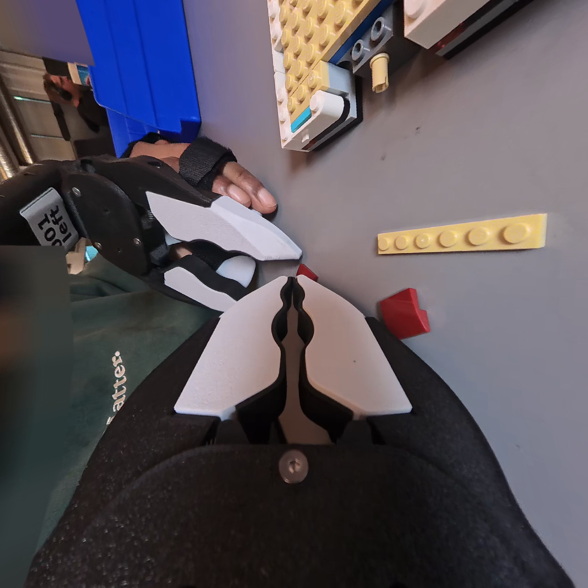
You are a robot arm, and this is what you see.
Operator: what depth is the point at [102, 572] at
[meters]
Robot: The depth is 0.038 m.
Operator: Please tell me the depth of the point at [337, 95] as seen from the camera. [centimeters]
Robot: 9.5 cm or so.
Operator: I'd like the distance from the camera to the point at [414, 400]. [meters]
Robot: I'd estimate 0.066 m.
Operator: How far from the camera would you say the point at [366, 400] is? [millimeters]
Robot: The depth is 66 mm.
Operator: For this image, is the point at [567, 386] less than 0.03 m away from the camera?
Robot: No.
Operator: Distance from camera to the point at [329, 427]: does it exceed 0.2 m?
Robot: No.
